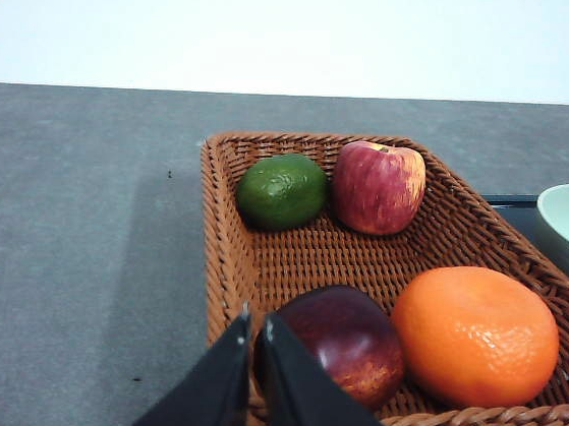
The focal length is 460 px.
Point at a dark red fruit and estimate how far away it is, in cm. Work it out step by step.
Pixel: (346, 342)
Edges: (311, 290), (395, 390)
Span in pixels = sqrt((395 - 311)**2 + (390 - 290)**2) = 131 px
Physical span ~ 5.7 cm
Distance from the camera = focal length * physical span / span in pixels = 460 * 5.7 / 131 = 20.0 cm
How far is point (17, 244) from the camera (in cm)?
35.1
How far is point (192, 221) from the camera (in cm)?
39.7
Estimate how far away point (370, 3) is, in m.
0.68
